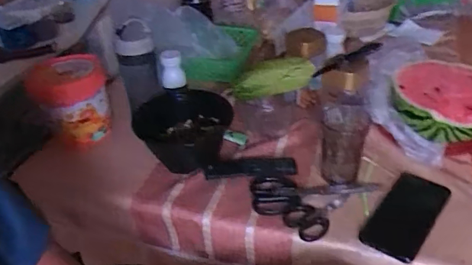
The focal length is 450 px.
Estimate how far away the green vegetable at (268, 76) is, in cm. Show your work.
Edge pixels: (232, 85), (315, 68)
Real size ≈ 14.5 cm
Size in the image = √((315 − 232)² + (85 − 68)²) = 85 px
Depth = focal length × real size ÷ size in the image = 450 × 14.5 ÷ 85 = 76.8 cm
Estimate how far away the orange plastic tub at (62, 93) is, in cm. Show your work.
Edge pixels: (76, 54), (76, 143)
Real size ≈ 16.5 cm
Size in the image = 143 − 54 = 89 px
Depth = focal length × real size ÷ size in the image = 450 × 16.5 ÷ 89 = 83.4 cm
